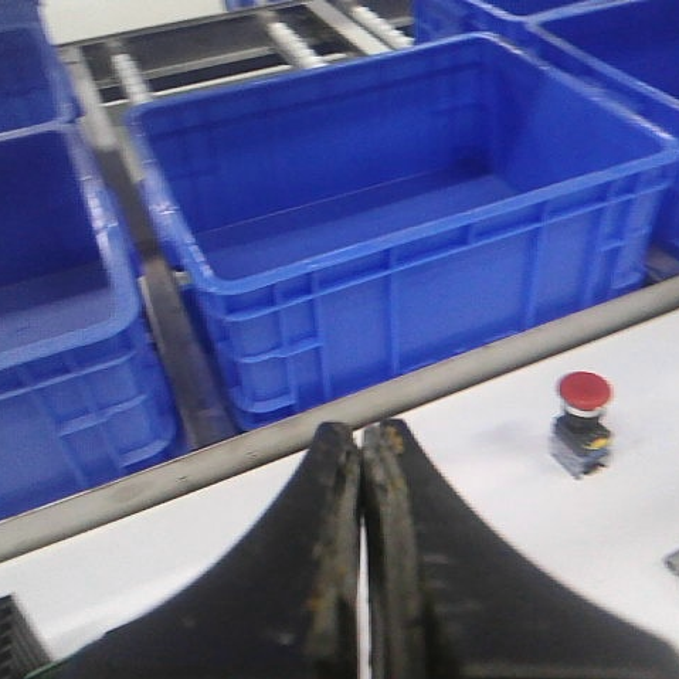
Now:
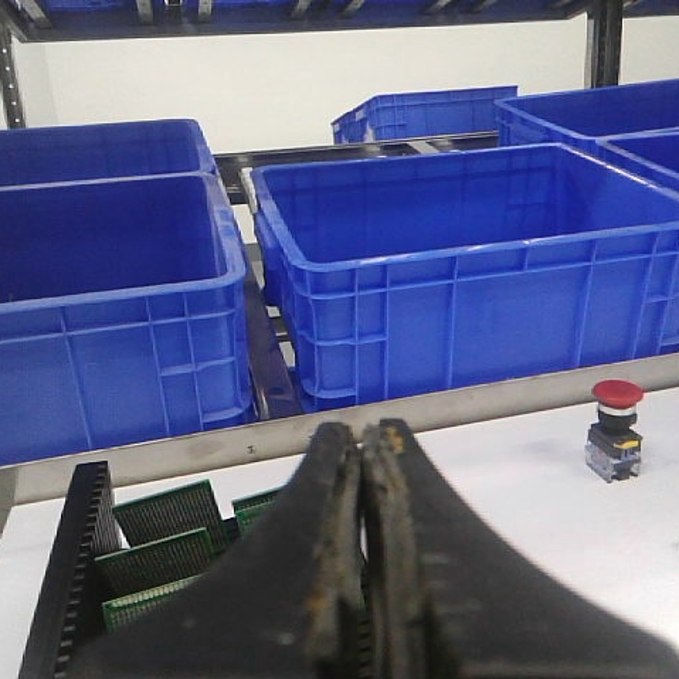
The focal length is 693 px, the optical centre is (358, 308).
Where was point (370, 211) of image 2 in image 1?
[279, 142]
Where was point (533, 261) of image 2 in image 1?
[479, 232]
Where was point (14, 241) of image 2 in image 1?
out of view
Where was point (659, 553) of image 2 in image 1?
[641, 577]
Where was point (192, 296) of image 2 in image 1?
[78, 352]
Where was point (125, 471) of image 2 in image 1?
[44, 530]
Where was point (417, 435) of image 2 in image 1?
hidden
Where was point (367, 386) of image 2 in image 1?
[305, 389]
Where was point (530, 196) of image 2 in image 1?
[459, 99]
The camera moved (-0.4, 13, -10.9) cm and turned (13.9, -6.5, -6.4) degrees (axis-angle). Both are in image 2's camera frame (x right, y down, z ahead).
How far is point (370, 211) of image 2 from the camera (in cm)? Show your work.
Match in image 1: (279, 142)
Lens distortion: small
Corrected for the turn = (279, 142) rotated by (-13.9, 6.5, 6.4) degrees = (368, 310)
Disparity in y = 310 − 211 = 99 px
Pixels from centre = 310 − 308 = 2 px
Depth = (focal length × move down − pixels from centre × move ahead) ÷ disparity = (693 × 13 − 2 × (-10.9)) ÷ 99 = (9009 − (-21.8)) ÷ 99 = 9030.8 ÷ 99 = 91.2 cm
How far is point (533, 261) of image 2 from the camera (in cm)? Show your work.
Match in image 1: (479, 232)
Lens distortion: small
Corrected for the turn = (479, 232) rotated by (-13.9, 6.5, 6.4) degrees = (562, 420)
Disparity in y = 420 − 261 = 159 px
Pixels from centre = 420 − 308 = 112 px
Depth = (focal length × move down − pixels from centre × move ahead) ÷ disparity = (693 × 13 − 112 × (-10.9)) ÷ 159 = (9009 − (-1220.8)) ÷ 159 = 10229.8 ÷ 159 = 64.3 cm
